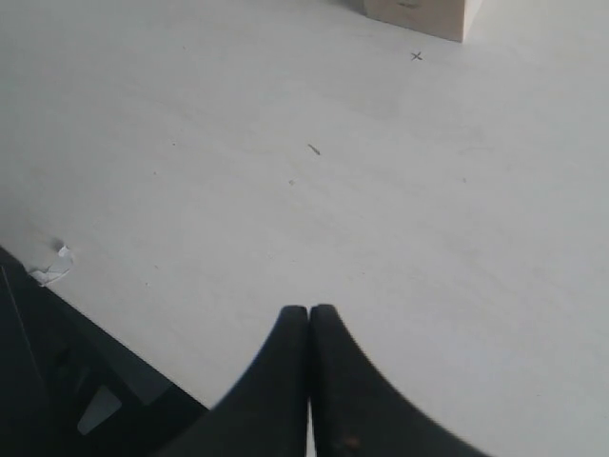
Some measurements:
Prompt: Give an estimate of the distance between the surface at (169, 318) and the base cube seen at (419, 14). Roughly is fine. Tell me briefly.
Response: About 12 inches, straight-line.

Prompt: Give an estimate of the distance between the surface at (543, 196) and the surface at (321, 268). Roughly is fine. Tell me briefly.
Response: About 6 inches, straight-line.

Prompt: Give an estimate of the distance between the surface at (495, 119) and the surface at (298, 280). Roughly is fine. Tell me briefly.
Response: About 7 inches, straight-line.

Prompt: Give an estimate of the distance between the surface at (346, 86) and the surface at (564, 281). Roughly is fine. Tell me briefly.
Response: About 8 inches, straight-line.

